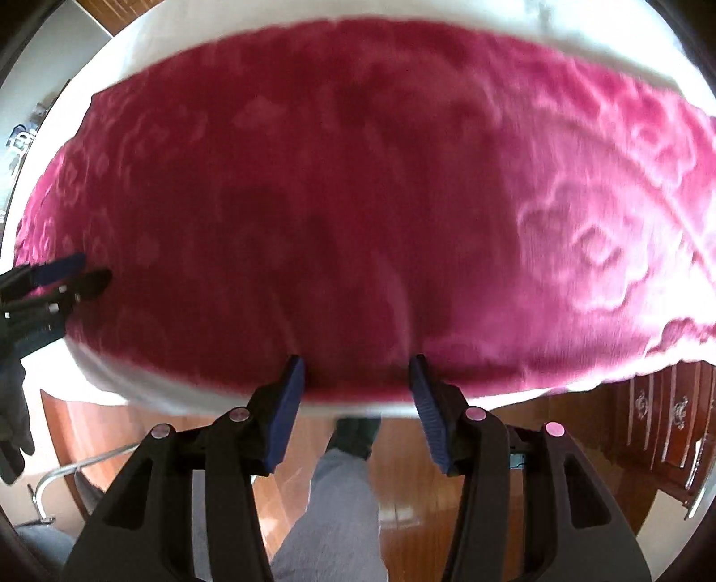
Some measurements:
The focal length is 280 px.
Query: What distance separates the pants at (339, 215) from the camera? No need to be exact. Spell it out.
Result: twelve centimetres
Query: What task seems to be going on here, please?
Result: Probably spreading or folding the pink fabric.
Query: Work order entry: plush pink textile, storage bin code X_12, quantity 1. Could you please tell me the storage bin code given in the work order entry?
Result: X_12
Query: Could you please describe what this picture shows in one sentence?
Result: A wide-angle view past black gripper fingers shows a plush, dark pink fabric with embossed flower patterns on a white surface, with a person's grey-clad leg and a shiny brown floor below.
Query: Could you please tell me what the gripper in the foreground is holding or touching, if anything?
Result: It appears to be at the edge of the pink fabric, but a firm grip isn't clear.
